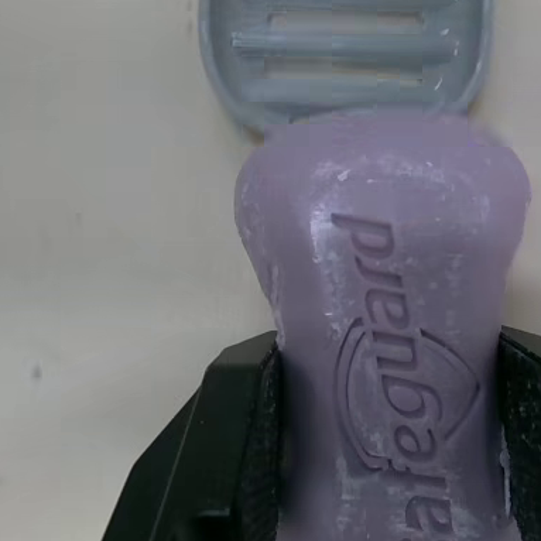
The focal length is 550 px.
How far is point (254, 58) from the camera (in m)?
0.108
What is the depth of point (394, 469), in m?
0.081
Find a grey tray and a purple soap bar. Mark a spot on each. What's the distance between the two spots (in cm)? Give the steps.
Grey tray: at (301, 43), depth ≈ 10.7 cm
Purple soap bar: at (380, 221), depth ≈ 7.9 cm
Gap in the image plane ≈ 4.2 cm
Depth gap = 10.7 - 7.9 = 2.8 cm
Total distance = √(gap in the image plane² + depth gap²) = √(4.2² + 2.8²) = 5.0 cm
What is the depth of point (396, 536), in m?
0.081
